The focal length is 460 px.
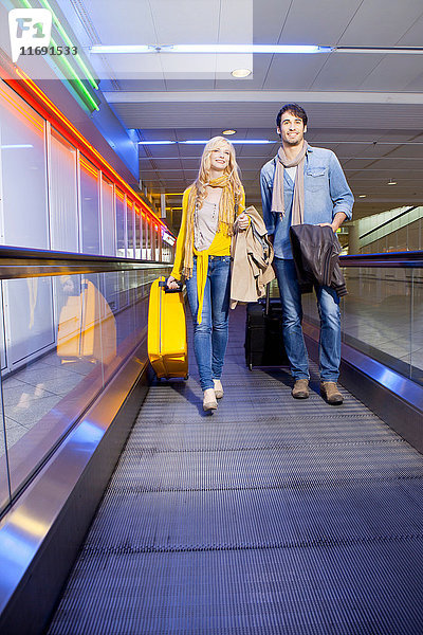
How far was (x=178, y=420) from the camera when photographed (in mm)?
2717

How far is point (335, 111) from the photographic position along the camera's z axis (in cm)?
811

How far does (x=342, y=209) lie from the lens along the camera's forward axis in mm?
2908

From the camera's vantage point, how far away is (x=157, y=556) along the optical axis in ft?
4.83

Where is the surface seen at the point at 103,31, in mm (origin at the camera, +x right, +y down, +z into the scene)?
(-1329, -3508, 5668)

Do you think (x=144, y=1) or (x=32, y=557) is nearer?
(x=32, y=557)

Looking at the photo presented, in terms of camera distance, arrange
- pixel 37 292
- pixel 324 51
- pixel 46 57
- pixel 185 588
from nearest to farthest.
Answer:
pixel 185 588
pixel 37 292
pixel 46 57
pixel 324 51

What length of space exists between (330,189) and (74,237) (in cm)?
530

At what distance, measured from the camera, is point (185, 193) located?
9.12ft

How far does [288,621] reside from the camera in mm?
1200

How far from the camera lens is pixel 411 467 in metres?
2.05

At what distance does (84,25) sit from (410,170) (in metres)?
11.2

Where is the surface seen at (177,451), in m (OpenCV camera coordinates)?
(-0.17, 0.66, 2.28)

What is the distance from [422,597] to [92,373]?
1623 millimetres

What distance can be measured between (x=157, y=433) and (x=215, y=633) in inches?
55.2

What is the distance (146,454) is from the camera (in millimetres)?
2252

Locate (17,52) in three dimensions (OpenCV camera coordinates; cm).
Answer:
(-183, -250, 437)

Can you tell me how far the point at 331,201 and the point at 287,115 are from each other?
60 cm

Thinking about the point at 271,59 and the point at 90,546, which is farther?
the point at 271,59

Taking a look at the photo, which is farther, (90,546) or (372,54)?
(372,54)

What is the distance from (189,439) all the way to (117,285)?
123cm

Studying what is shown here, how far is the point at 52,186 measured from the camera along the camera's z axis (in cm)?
637

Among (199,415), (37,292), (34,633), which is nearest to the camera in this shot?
(34,633)
